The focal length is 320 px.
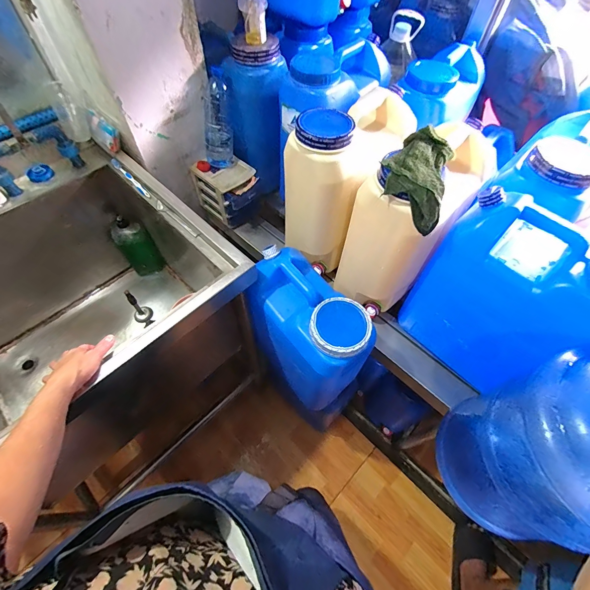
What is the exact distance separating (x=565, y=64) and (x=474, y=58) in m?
0.258

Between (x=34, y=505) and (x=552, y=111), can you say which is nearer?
(x=34, y=505)

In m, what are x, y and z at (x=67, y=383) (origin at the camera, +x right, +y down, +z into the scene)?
(-0.352, 0.136, 0.489)

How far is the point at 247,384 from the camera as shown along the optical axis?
122.7 cm

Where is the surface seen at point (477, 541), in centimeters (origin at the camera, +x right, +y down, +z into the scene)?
(68.9, 93.2, 119.9)

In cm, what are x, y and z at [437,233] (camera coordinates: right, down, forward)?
(29.2, -12.6, 64.9)

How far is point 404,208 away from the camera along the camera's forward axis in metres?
0.561

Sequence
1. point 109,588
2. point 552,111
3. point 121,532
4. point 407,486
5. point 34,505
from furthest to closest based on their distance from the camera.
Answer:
point 407,486 → point 552,111 → point 34,505 → point 121,532 → point 109,588

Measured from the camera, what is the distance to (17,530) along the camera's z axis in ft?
1.147

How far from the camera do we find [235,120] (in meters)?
0.945

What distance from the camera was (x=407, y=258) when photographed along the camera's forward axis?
67.1 cm

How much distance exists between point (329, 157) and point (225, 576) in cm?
64.8

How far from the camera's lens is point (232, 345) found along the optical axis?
970mm

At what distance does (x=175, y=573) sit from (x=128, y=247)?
39.76 inches

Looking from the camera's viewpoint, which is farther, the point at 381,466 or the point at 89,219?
the point at 381,466

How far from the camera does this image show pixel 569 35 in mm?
1039

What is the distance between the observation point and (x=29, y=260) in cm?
95.3

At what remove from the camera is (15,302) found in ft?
3.324

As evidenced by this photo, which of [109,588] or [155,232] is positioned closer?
[109,588]

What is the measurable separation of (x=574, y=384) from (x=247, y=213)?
3.020 ft

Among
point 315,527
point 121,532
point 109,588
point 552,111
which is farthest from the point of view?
point 552,111

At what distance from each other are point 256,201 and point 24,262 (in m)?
0.720

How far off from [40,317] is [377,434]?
1382 millimetres
